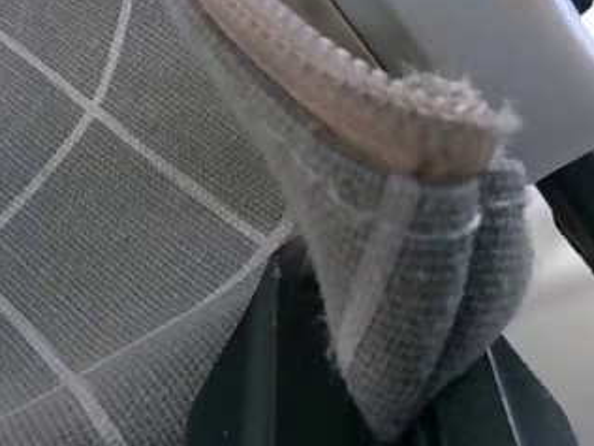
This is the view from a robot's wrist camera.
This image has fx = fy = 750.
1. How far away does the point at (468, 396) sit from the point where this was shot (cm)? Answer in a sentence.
Its depth is about 6 cm.
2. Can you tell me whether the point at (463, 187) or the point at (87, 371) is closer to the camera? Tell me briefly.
The point at (463, 187).
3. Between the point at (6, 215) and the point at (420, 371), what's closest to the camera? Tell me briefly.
The point at (420, 371), by the look of it.
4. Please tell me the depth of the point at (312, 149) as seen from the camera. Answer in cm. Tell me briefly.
Around 6 cm.
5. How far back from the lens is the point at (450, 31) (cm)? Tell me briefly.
Estimated at 8 cm.
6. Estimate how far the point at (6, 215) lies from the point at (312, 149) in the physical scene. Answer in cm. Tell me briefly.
roughly 8 cm
